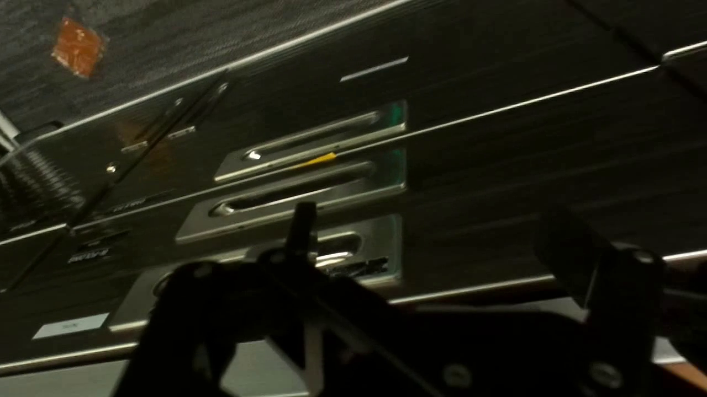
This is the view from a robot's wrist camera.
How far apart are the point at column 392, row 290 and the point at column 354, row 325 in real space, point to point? 13.2 cm.
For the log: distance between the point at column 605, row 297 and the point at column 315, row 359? 6.9 cm.
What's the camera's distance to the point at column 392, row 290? 21.0 cm.
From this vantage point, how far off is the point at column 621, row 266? 11.2 cm.
